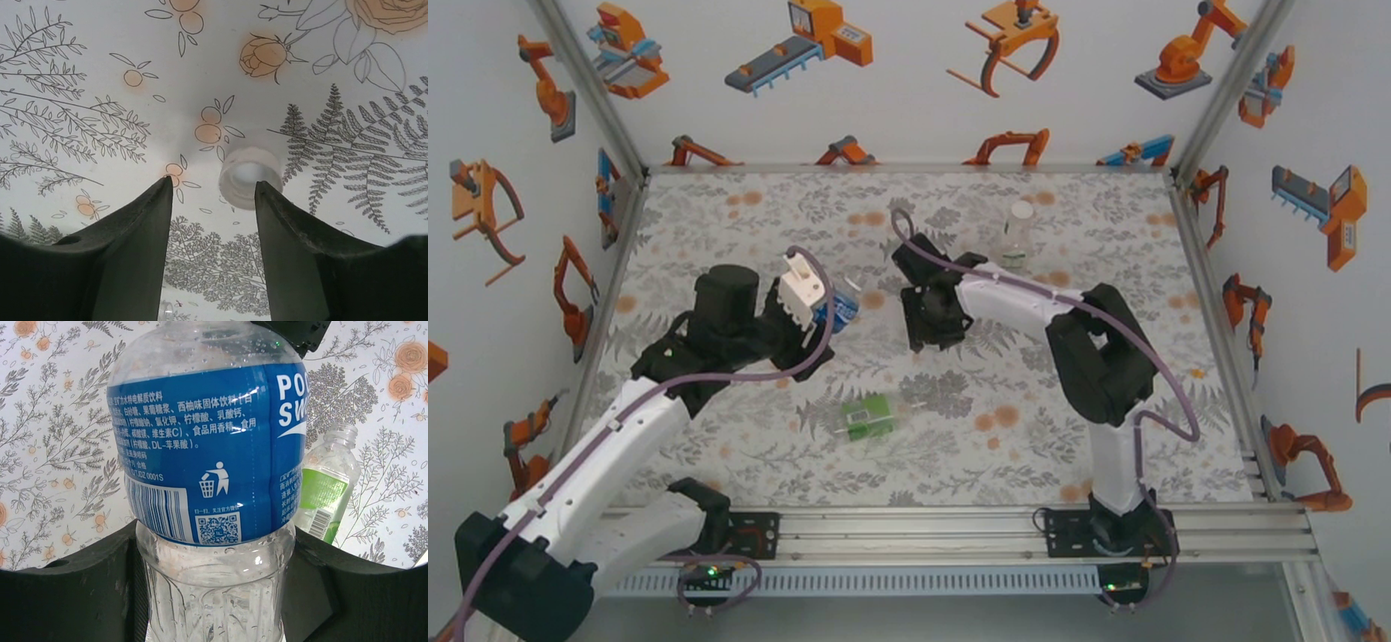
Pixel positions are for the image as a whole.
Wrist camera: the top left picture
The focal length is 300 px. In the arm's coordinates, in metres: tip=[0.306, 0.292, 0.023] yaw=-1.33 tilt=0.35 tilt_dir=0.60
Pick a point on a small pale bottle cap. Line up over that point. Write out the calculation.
Small pale bottle cap: at (249, 176)
Spot straight below the gripper: (216, 171)
Error right in the picture ≈ 0.017 m
Error up in the picture ≈ -0.001 m
Picture right, in the arm's axes = (cos(yaw), sin(yaw)) = (cos(-1.33), sin(-1.33)) = (0.238, -0.971)
Picture up, in the arm's axes = (-sin(yaw), cos(yaw)) = (0.971, 0.238)
Move = error right × picture right + error up × picture up = 0.017 × (0.238, -0.971) + (-0.001) × (0.971, 0.238) = (0.003, -0.017) m
Goal = tip + move = (0.306, 0.292) + (0.003, -0.017) = (0.309, 0.275) m
Length of the move = √(0.003² + (-0.017)²) = 0.017 m
Lined up before moving (within 0.02 m)? 0.017 < 0.02, so yes
